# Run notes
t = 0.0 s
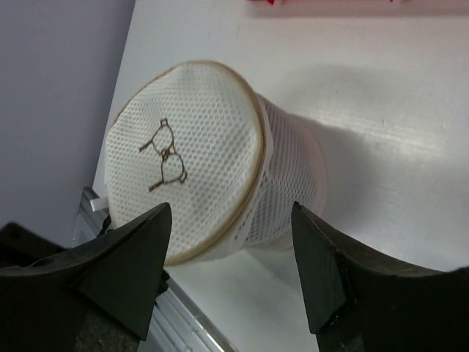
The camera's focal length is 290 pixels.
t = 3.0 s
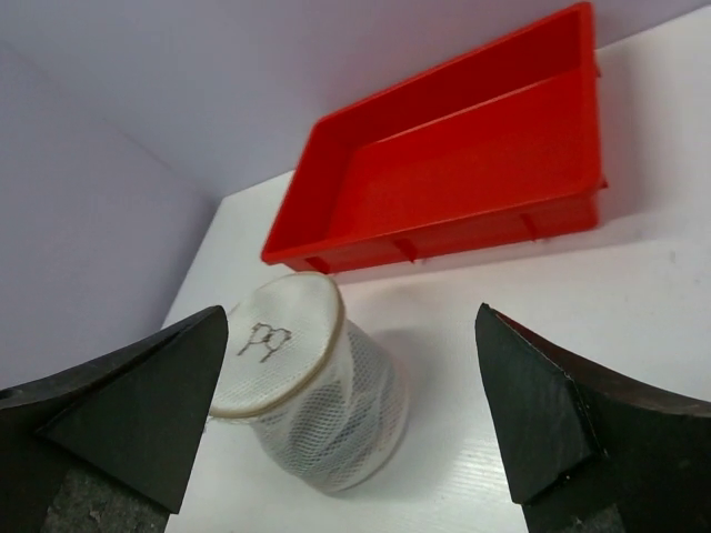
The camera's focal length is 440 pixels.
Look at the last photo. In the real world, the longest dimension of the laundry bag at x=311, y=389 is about 21.3 cm.
